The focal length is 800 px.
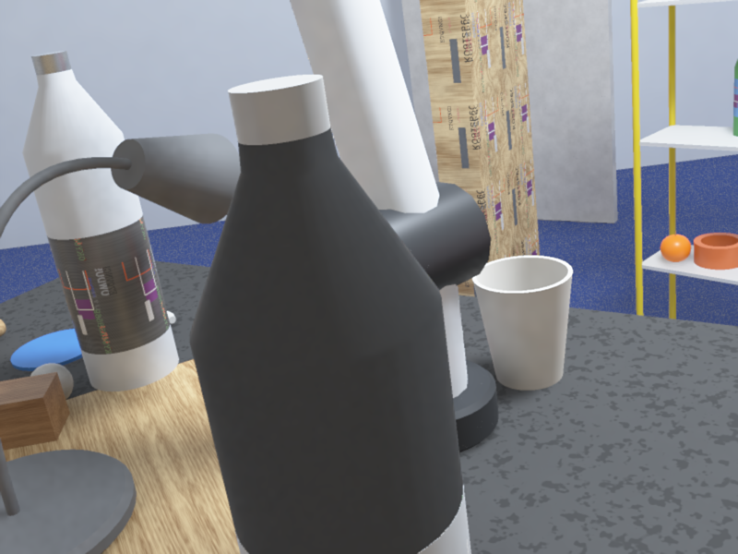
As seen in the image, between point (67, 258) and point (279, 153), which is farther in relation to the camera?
point (67, 258)

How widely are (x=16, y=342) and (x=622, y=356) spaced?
66.6cm

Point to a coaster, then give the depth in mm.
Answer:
(48, 351), 872 mm

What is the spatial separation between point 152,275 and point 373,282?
556mm

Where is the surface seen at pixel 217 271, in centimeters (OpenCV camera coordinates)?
(-4.9, -0.2, 25.7)

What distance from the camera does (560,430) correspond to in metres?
0.60

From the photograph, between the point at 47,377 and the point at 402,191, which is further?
the point at 47,377

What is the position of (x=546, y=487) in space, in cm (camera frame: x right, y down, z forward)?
(12.0, 14.2, 54.2)

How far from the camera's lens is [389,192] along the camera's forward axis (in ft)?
1.80

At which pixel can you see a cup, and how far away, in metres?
(526, 319), 0.630 metres

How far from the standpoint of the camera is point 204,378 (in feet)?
0.85

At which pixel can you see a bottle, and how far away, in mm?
(97, 237), 713 mm

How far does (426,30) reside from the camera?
1.77m

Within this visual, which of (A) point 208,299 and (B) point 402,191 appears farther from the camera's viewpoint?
(B) point 402,191

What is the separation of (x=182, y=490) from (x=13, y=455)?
18.3cm

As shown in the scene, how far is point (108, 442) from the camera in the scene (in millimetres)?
678

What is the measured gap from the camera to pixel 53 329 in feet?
3.09

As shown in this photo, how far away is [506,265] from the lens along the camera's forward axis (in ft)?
2.27

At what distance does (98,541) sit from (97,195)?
1.007ft

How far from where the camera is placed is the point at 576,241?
2822 millimetres
